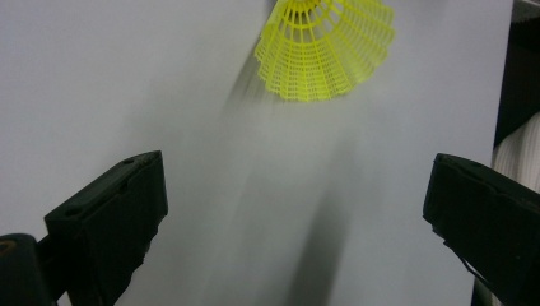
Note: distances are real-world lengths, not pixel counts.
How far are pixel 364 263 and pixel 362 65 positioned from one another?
4.09 inches

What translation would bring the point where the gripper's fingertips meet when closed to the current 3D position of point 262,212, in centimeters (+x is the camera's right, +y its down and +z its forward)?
(-1.3, 2.3, 3.0)

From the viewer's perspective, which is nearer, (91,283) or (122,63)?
(91,283)

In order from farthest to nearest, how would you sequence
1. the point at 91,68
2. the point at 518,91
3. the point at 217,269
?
the point at 518,91, the point at 91,68, the point at 217,269

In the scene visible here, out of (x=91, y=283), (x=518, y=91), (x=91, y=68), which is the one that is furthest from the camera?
(x=518, y=91)

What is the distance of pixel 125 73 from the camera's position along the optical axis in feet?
0.522

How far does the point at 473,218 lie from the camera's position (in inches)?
2.87

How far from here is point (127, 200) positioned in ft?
0.237

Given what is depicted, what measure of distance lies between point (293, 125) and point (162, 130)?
73 millimetres

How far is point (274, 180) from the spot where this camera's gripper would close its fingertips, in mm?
36

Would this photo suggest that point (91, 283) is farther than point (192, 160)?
No

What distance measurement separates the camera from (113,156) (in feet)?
0.483

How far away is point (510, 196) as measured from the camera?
64 mm

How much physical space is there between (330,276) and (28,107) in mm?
185

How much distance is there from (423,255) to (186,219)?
0.124 m

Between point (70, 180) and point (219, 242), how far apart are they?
84 millimetres

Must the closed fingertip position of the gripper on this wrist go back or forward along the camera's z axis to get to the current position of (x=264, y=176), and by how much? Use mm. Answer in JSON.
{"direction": "forward", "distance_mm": 35}

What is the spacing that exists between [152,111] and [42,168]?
0.063 meters

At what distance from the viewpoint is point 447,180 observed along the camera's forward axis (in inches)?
3.15

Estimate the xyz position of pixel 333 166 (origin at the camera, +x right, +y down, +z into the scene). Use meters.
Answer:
(0.034, 0.007, 0.151)

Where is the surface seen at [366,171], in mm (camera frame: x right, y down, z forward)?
(53, 10, 152)

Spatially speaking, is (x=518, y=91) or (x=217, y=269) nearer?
(x=217, y=269)

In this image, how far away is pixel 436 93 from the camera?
16.5 centimetres

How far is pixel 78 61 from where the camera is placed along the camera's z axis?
0.523 ft

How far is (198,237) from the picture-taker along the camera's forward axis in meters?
0.139

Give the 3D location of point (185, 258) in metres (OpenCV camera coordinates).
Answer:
(-0.042, 0.052, 0.136)

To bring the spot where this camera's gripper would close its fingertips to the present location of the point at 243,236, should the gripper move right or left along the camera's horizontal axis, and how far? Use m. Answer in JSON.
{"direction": "left", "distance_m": 0.023}
